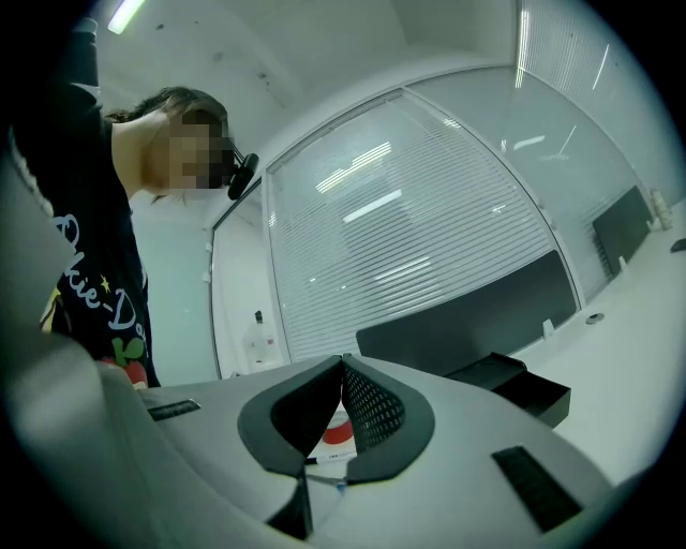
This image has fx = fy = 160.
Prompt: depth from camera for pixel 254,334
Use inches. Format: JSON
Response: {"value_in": 64.6}

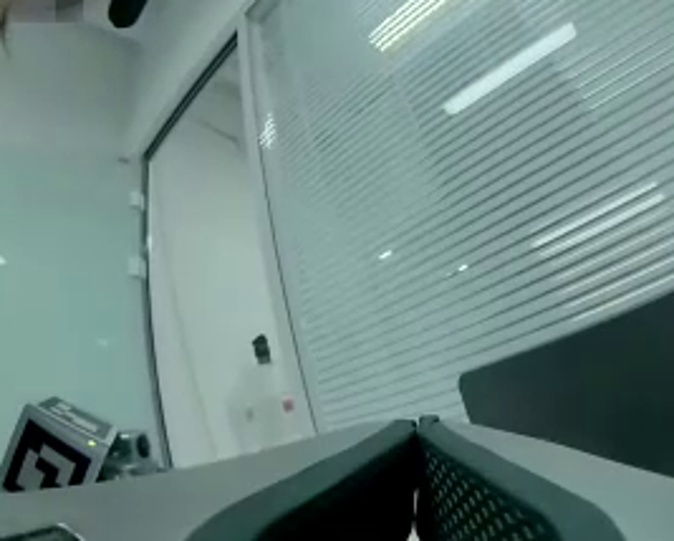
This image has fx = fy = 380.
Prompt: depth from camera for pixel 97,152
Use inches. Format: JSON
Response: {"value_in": 66.7}

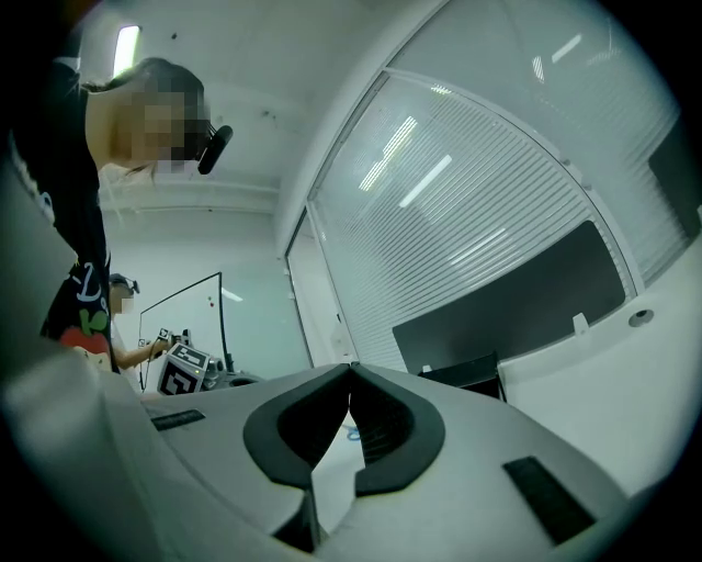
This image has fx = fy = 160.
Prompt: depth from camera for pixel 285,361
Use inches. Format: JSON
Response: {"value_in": 61.0}

